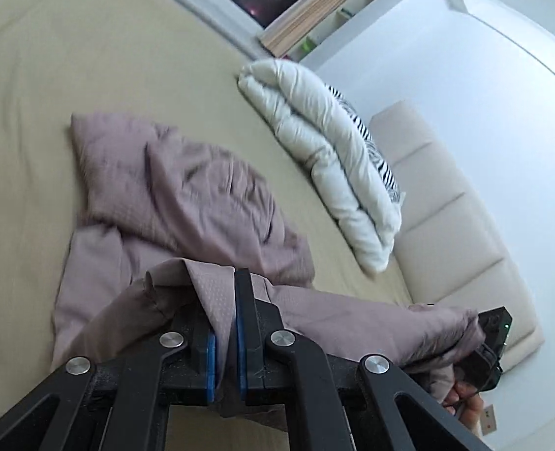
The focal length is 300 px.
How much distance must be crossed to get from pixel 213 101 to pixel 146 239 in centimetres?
72.0

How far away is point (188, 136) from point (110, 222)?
1.383ft

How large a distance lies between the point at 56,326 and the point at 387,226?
4.190 ft

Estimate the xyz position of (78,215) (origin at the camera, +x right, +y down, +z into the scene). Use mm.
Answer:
(-283, -10, 376)

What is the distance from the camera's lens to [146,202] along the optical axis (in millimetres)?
425

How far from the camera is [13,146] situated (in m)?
0.32

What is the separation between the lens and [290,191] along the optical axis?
1.06 meters

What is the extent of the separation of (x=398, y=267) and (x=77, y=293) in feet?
6.23

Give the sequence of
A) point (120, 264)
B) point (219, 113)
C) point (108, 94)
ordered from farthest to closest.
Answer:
point (219, 113) → point (108, 94) → point (120, 264)

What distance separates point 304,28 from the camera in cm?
288.1

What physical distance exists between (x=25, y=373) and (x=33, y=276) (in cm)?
12.3

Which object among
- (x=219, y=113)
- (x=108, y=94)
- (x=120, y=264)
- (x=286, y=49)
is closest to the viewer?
(x=120, y=264)

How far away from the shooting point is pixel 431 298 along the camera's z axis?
1.73m

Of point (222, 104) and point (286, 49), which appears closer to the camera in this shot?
point (222, 104)

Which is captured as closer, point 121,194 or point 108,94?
point 121,194

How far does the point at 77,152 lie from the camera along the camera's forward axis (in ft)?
1.37

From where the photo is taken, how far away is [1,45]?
35.0cm

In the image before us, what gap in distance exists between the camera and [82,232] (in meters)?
0.35

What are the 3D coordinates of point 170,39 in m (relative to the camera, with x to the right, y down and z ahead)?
(-0.397, -0.731, 0.996)

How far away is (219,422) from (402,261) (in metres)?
1.81

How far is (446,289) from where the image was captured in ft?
5.60

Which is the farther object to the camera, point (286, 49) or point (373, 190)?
point (286, 49)

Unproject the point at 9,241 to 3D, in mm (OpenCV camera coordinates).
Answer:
(-333, 28, 279)
